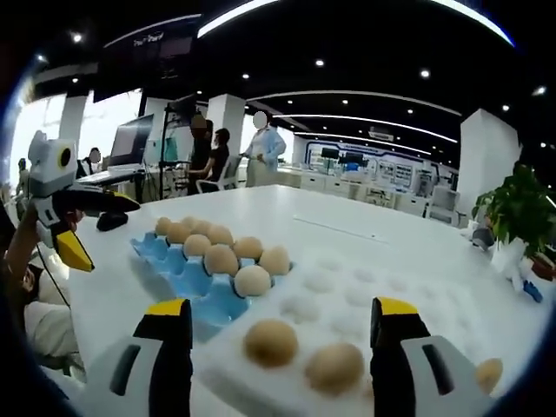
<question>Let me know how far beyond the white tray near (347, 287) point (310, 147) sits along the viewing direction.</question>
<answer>Roughly 600 cm farther from the camera.</answer>
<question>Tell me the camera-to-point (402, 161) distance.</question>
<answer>Somewhere near 552 cm.</answer>
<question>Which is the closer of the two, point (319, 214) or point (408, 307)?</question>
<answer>Point (408, 307) is closer.</answer>
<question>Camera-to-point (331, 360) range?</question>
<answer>9 cm or so.</answer>
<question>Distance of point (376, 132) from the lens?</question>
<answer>About 540 cm.</answer>
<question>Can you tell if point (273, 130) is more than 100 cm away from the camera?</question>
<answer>Yep.</answer>
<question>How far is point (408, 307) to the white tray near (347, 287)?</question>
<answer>Straight line: 13 cm.</answer>
